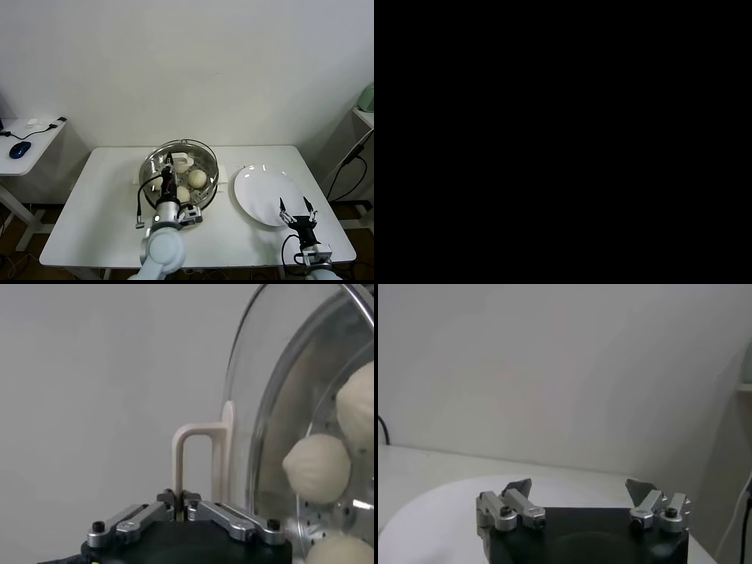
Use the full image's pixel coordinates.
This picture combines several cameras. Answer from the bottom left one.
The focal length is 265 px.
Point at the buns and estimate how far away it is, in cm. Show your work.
Location: (317, 468)
Opposite edges: (305, 437), (332, 501)
Span in pixels = √((332 - 305)² + (501 - 437)²) = 69 px
True span ≈ 7.1 cm
Depth = focal length · true span / span in pixels = 265 · 7.1 / 69 = 27.3 cm
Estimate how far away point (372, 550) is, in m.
0.217
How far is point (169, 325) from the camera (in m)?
0.526
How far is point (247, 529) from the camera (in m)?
0.151
